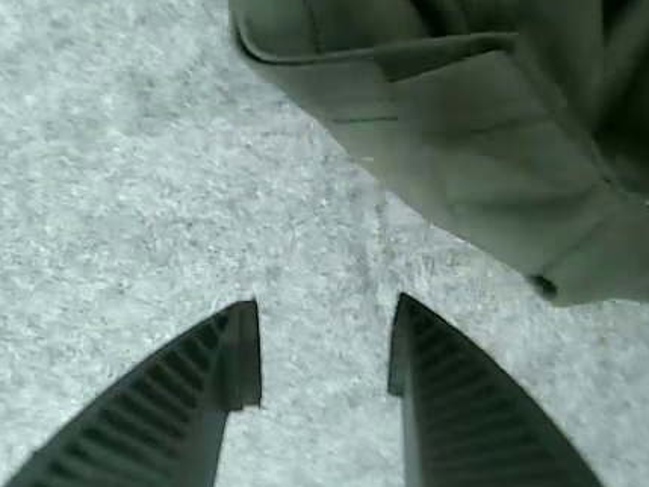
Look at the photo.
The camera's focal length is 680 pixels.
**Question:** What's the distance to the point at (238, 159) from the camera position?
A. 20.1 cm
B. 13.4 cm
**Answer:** A

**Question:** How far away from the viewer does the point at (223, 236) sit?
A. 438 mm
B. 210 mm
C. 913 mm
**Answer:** B

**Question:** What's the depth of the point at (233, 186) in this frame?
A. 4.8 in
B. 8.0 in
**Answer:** B

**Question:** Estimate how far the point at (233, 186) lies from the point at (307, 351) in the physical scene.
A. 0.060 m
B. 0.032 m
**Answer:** A

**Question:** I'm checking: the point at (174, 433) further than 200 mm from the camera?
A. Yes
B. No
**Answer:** B

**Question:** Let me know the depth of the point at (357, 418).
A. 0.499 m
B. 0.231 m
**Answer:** B

